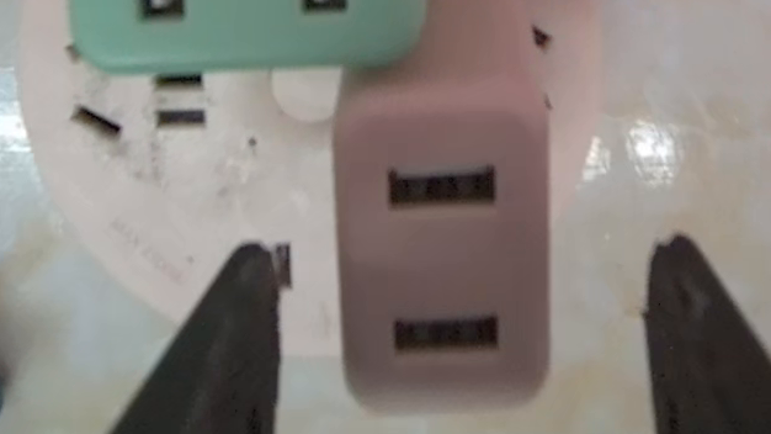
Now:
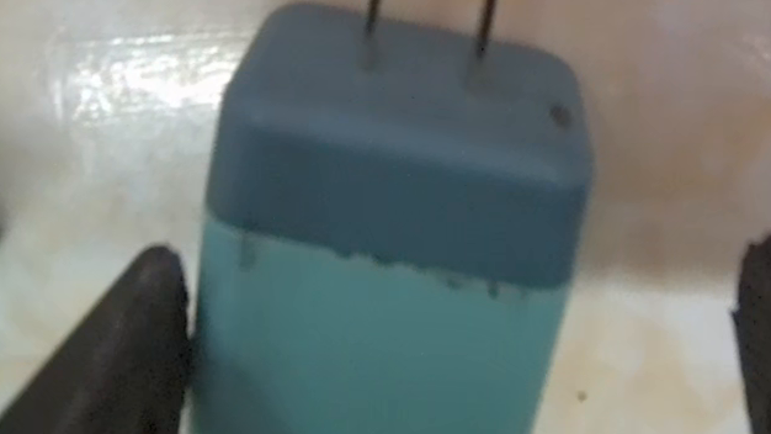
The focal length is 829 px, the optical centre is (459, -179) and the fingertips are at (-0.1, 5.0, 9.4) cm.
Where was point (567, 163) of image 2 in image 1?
out of view
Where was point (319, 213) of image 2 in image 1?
out of view
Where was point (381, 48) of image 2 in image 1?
out of view
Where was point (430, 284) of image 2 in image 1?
out of view
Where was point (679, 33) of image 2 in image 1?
[92, 331]
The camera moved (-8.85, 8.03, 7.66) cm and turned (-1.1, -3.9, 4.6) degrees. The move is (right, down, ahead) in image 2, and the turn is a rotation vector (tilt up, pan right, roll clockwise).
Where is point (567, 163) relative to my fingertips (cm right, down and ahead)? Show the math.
Match in image 1: out of view, so can't triangulate
Depth by eye: about 8.8 cm
Right of the camera: about 1.1 cm
Down from the camera: about 3.4 cm
From the fingertips = (right, down, depth) - fingertips = (1.1, 3.4, 8.8) - (-0.1, 5.0, 9.4) = (1.2, -1.6, -0.6) cm
Between the fingers? maybe
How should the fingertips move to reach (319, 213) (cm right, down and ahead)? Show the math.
Match in image 1: out of view, so can't triangulate
Depth by eye: about 8.6 cm
Right of the camera: about -1.4 cm
Down from the camera: about 3.8 cm
From the fingertips = (right, down, depth) - fingertips = (-1.4, 3.8, 8.6) - (-0.1, 5.0, 9.4) = (-1.3, -1.2, -0.8) cm
Between the fingers? maybe
